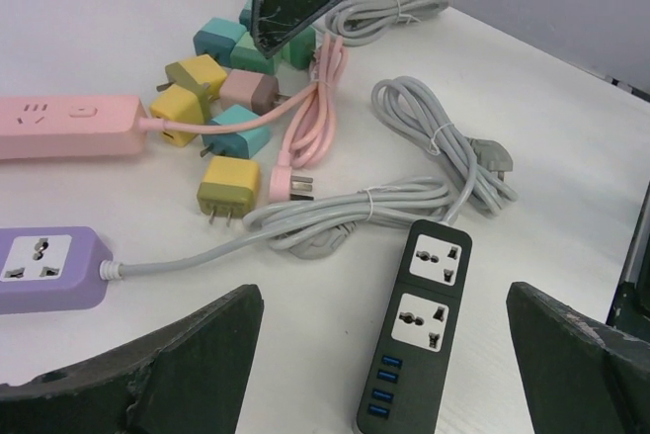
1. If the picture were mirrored horizontally, on which side of the black power strip would the yellow plug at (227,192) show up, left or right?
right
2. If this photo were turned upside down, which would then appear lower in it: the yellow plug or the black power strip?
the yellow plug
3. If a sideways scanning beam hits the black power strip after the yellow plug, is it travelling toward the right or left?
right
